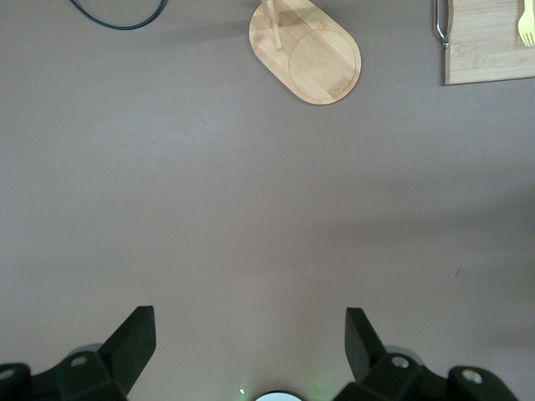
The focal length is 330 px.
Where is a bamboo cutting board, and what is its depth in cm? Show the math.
Location: (316, 63)
Endpoints: (277, 78), (331, 19)
Size in the image = √((331 - 277)² + (78 - 19)²) = 80 px
True size ≈ 13.7 cm
Distance = focal length · true size / size in the image = 330 · 13.7 / 80 = 56.5 cm
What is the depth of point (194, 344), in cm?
69.4
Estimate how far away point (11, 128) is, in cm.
63.6
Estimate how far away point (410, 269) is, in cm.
64.3
